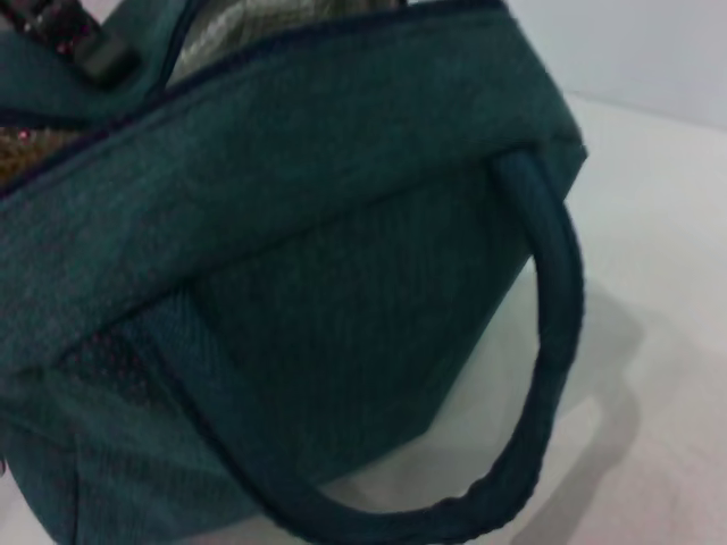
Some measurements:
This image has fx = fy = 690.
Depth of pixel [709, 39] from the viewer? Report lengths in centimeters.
Close to 43.7 centimeters.
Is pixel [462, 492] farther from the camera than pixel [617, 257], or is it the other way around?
The farther one is pixel [617, 257].
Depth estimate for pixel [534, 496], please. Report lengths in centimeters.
About 24.4 centimeters from the camera.
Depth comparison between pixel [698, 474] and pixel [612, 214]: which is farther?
Pixel [612, 214], it's more distant.
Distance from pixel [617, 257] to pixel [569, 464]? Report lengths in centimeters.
Approximately 14.7 centimeters.
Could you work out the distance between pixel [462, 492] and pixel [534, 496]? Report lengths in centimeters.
Around 2.5 centimeters.
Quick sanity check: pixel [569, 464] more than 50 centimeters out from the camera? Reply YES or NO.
NO.
